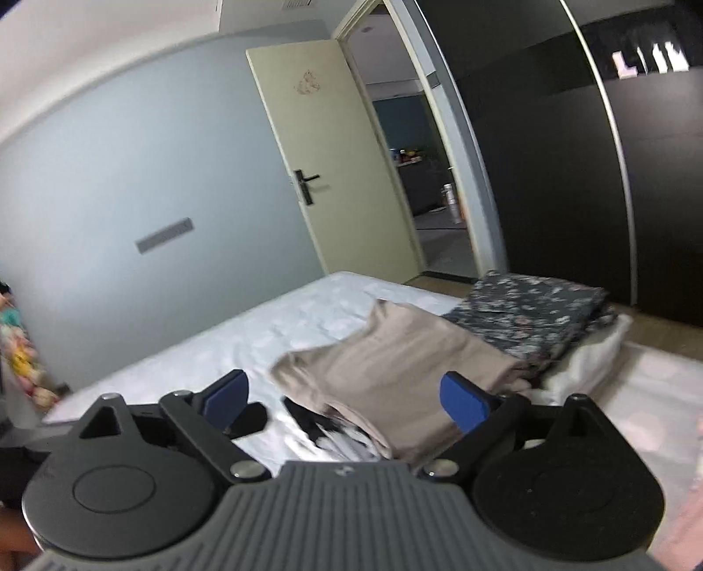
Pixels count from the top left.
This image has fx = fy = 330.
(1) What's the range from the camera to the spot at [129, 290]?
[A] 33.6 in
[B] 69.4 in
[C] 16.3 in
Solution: [B]
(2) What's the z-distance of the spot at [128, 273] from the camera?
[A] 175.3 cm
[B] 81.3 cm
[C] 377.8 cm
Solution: [A]
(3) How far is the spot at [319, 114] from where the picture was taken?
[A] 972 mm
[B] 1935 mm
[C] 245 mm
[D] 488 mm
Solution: [B]
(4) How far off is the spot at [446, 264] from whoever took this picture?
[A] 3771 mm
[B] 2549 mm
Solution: [B]
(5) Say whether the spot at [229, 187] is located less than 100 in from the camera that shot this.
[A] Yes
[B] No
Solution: [A]
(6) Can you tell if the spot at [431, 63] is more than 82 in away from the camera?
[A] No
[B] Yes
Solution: [A]
